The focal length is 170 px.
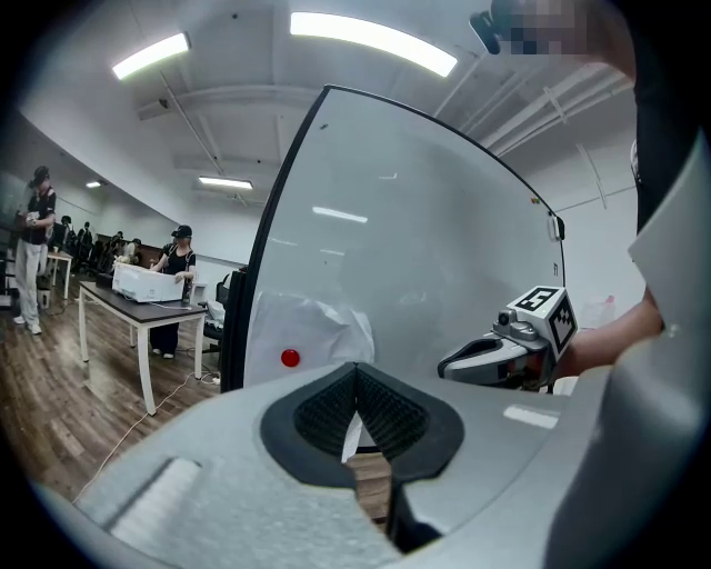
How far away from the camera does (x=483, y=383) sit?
0.485 ft

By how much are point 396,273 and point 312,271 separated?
152 mm

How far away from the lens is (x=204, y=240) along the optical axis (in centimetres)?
330.4

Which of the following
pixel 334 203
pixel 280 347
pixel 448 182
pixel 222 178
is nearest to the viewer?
pixel 280 347

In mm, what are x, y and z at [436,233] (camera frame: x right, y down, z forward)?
(174, -106, 335)

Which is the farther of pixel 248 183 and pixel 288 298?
pixel 248 183

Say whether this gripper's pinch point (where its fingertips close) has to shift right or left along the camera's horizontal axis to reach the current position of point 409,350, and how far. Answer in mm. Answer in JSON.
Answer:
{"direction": "right", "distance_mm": 95}

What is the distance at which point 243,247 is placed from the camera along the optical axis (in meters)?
3.581

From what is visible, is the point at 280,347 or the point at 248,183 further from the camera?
the point at 248,183

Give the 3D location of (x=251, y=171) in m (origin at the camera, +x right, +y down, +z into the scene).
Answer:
(-2.376, -2.544, 3.050)

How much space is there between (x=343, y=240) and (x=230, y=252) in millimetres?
4430

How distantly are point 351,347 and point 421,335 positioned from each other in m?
0.144

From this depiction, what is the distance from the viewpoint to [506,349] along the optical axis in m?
0.155

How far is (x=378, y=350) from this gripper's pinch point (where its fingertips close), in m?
0.196

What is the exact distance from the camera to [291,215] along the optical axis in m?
0.282

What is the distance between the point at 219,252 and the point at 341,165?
14.906ft

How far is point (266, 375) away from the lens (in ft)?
0.818

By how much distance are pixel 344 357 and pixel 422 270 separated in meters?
0.220

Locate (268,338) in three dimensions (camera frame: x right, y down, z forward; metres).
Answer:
(-0.147, 0.093, 0.256)

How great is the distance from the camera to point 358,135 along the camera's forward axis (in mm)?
321

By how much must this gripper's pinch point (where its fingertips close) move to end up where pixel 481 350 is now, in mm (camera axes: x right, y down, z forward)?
(168, 41, 83)

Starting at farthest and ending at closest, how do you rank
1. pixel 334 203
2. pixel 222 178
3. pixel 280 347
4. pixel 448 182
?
1. pixel 222 178
2. pixel 448 182
3. pixel 334 203
4. pixel 280 347

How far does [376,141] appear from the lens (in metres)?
0.328

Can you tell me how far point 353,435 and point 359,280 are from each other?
28.0cm

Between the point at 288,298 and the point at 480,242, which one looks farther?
the point at 480,242

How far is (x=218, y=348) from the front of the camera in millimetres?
1763

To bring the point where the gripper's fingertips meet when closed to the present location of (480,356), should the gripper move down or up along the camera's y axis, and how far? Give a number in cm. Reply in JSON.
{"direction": "down", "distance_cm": 3.5}
